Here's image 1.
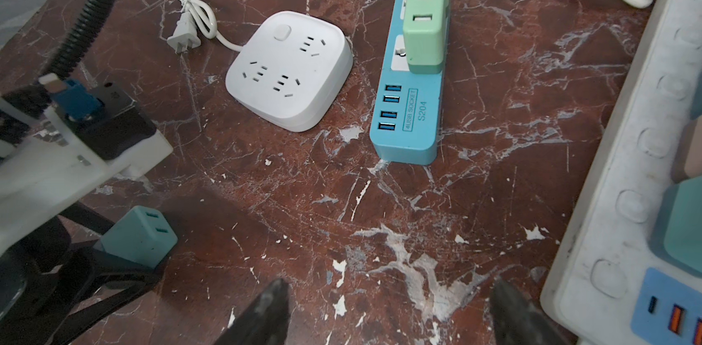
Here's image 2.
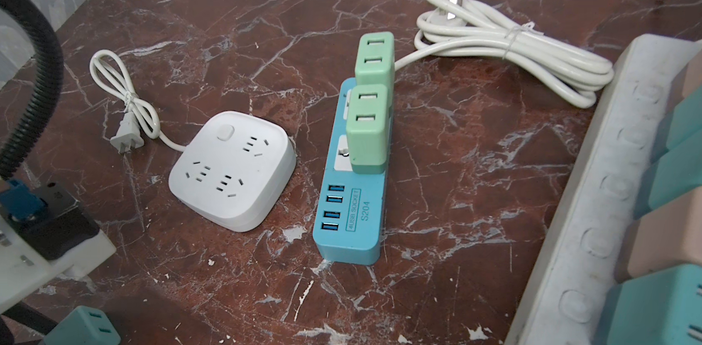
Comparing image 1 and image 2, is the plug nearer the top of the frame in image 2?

no

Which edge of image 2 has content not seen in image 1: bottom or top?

top

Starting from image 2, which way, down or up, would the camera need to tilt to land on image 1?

down

